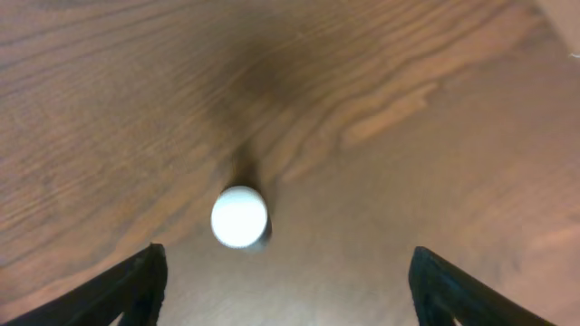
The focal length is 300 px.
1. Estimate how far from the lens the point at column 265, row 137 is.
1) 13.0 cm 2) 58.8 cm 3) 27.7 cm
3)
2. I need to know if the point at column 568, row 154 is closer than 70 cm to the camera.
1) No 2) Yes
2)
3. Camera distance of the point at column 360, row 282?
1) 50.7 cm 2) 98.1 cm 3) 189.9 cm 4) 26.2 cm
4)
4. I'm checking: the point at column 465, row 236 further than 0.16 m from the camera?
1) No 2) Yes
2)
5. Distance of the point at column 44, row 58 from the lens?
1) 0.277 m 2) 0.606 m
1)
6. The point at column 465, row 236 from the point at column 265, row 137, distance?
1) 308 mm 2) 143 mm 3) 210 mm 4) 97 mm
3)
